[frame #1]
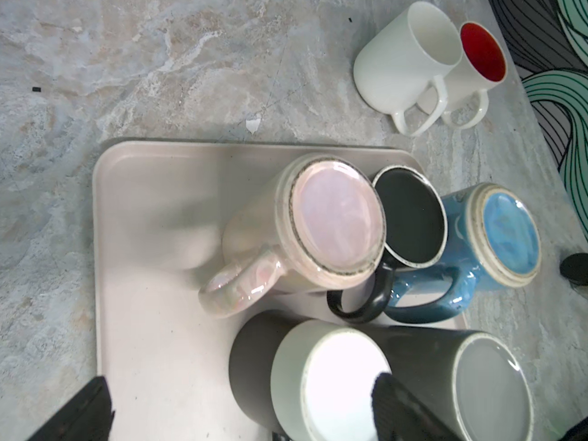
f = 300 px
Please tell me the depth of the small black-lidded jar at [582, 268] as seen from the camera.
52.2 cm

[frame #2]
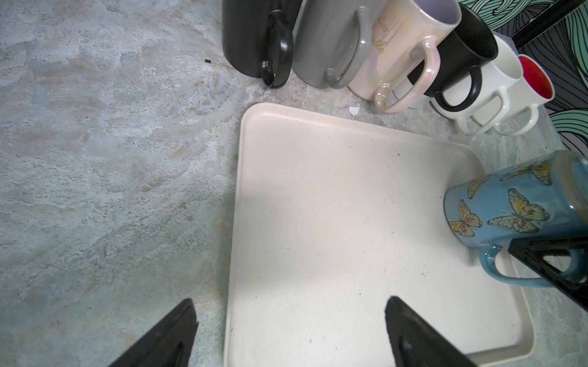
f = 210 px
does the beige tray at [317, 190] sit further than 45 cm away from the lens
no

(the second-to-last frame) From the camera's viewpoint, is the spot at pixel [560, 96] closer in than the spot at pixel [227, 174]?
no

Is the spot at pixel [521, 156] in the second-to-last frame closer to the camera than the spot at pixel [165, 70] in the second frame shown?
no

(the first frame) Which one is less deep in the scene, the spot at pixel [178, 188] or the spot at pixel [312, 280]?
the spot at pixel [312, 280]

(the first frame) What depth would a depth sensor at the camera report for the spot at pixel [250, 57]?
35.6 cm

